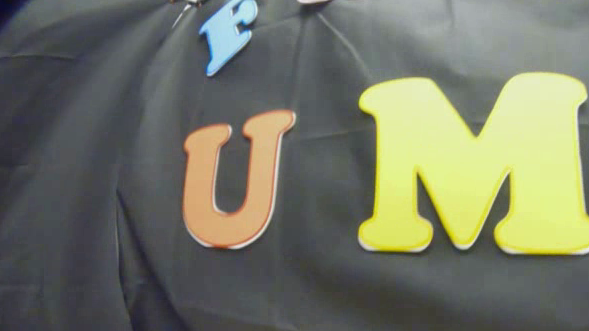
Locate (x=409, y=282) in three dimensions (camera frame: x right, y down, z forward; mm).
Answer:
(178, 209, 450)

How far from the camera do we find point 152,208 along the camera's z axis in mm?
798

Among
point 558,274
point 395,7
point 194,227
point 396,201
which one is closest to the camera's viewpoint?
point 558,274

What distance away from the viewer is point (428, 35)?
1.781 feet

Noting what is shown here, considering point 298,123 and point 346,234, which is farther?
point 298,123

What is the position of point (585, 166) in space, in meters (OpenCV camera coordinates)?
(0.409, -0.029, 0.328)

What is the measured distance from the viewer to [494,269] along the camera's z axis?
0.378 meters

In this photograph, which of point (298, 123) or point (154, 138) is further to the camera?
point (154, 138)

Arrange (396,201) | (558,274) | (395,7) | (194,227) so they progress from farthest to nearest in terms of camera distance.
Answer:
(194,227) → (395,7) → (396,201) → (558,274)

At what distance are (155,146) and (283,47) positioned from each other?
42.6 cm

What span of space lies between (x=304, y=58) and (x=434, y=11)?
0.981 feet

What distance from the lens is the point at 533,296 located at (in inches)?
13.06

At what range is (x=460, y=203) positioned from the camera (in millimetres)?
429

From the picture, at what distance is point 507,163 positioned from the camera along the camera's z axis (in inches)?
15.79

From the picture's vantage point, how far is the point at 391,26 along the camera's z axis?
0.595m

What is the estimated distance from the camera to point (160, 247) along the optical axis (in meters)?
0.766

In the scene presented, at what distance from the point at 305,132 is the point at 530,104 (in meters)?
0.413

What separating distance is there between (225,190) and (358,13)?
21.06 inches

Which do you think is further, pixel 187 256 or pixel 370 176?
pixel 187 256

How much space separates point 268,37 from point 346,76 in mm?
318

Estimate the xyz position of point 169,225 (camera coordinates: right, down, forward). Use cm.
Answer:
(-33.0, 14.9, 77.8)

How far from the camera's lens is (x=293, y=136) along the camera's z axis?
0.657 m

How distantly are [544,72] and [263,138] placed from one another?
0.559 metres
